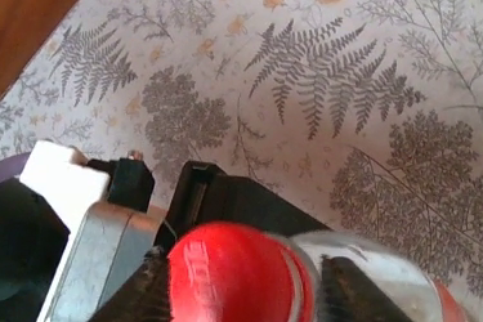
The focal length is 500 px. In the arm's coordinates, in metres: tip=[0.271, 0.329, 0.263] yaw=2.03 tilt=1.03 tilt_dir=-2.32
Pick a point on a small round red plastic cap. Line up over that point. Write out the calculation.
Small round red plastic cap: at (229, 298)
Going straight down, the gripper lands at: (265, 288)
Gap right in the image ≈ -0.005 m
Gap up in the image ≈ -0.002 m
Image right, in the arm's axes = (cos(yaw), sin(yaw)) = (cos(2.03), sin(2.03)) = (-0.443, 0.896)
Image up, in the arm's axes = (-sin(yaw), cos(yaw)) = (-0.896, -0.443)
Move = gap right × image right + gap up × image up = -0.005 × (-0.443, 0.896) + (-0.002) × (-0.896, -0.443) = (0.004, -0.004) m
Target = tip + move = (0.271, 0.329) + (0.004, -0.004) = (0.275, 0.325) m
Length of the move = √(0.004² + (-0.004)²) = 0.006 m
Lined up before moving (within 0.02 m)? 0.006 < 0.02, so yes
